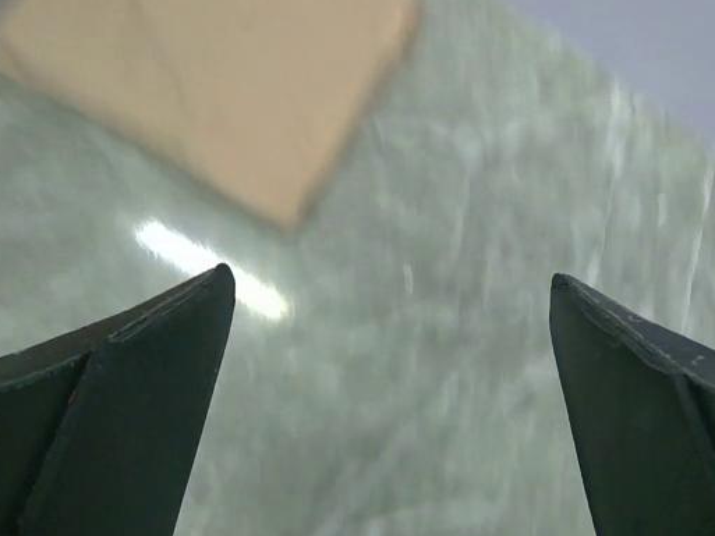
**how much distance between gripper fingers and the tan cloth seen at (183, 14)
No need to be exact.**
14 inches

